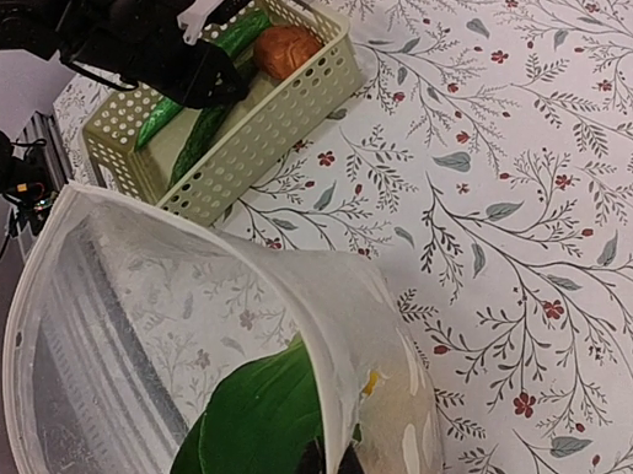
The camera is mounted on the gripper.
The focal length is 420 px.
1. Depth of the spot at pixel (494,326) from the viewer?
Roughly 0.30 m
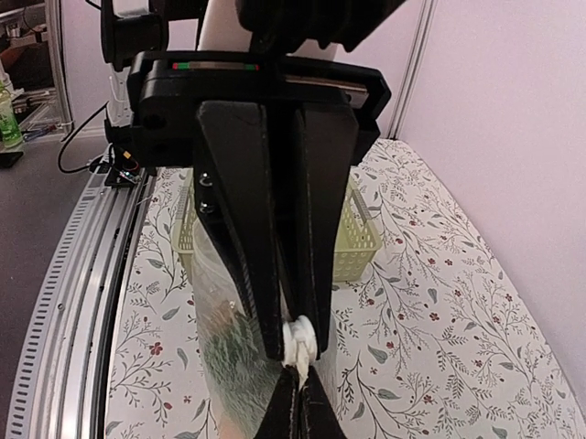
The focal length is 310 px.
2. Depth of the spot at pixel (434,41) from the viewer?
Roughly 0.73 m
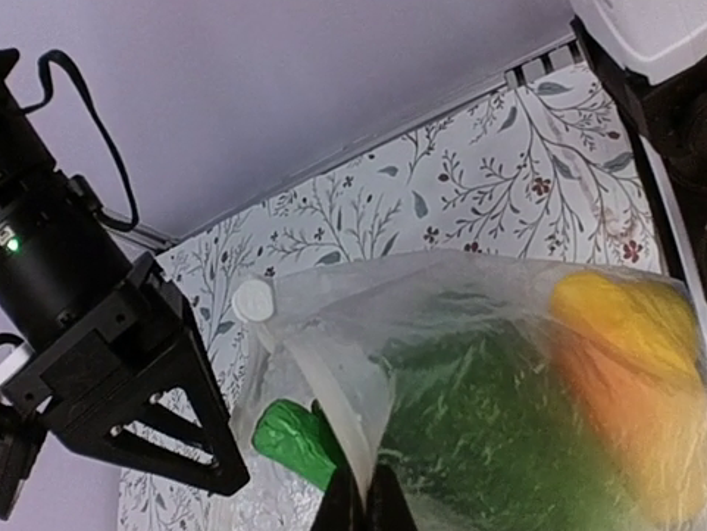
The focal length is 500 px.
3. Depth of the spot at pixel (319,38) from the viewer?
Roughly 0.46 m
